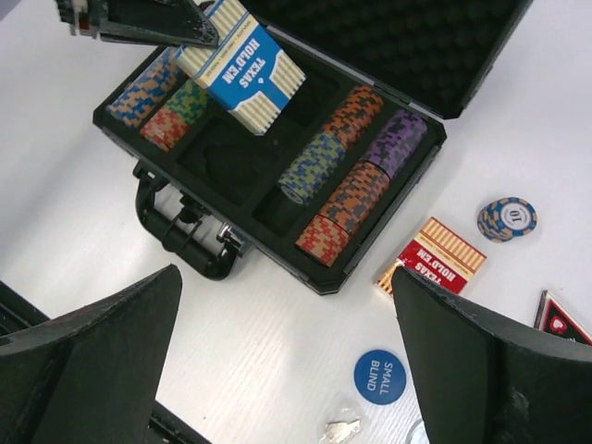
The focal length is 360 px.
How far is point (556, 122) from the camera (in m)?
0.405
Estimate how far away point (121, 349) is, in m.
0.096
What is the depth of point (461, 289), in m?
0.341
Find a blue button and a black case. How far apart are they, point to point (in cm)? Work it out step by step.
Blue button: at (379, 374), depth ≈ 34.1 cm
Black case: at (426, 53), depth ≈ 33.5 cm
Offset in the image plane ≈ 30.4 cm
Depth offset = 34.1 − 33.5 = 0.6 cm
Straight-line distance = √(offset in the image plane² + depth offset²) = √(30.4² + 0.6²) = 30.4 cm
